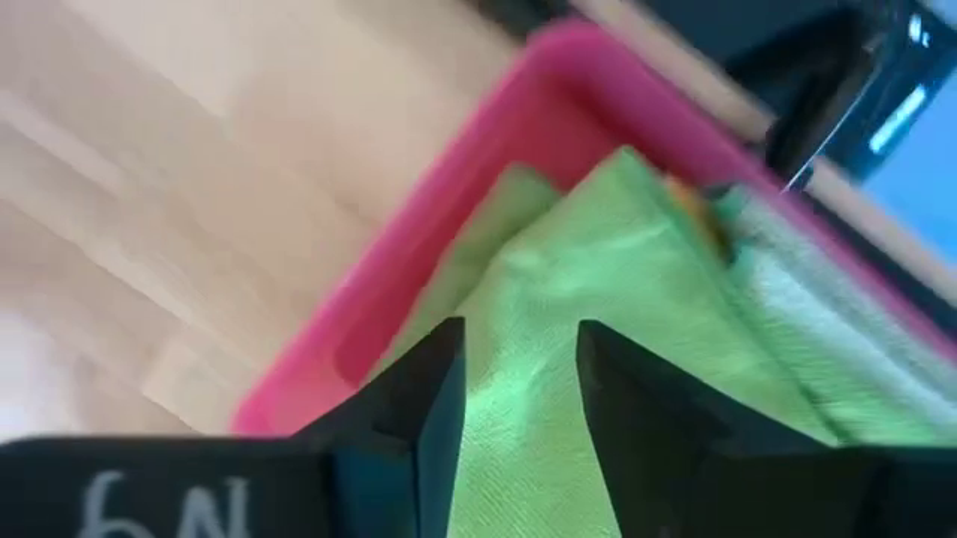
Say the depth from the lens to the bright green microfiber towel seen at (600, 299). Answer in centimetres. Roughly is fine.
16 centimeters.
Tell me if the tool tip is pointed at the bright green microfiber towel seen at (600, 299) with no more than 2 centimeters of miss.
No.
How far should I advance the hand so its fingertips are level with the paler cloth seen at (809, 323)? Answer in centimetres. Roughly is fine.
3 centimeters.
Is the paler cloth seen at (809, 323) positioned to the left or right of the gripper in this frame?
Right.
